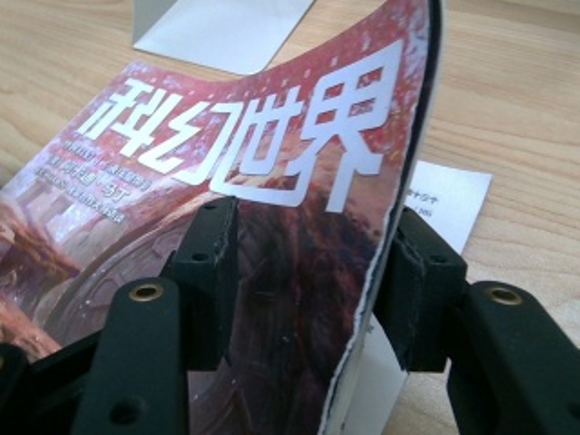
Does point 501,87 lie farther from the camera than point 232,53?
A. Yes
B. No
B
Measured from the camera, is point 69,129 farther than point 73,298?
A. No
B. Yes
B
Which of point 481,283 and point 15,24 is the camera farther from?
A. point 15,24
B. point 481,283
A
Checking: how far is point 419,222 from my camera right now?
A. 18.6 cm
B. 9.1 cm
B
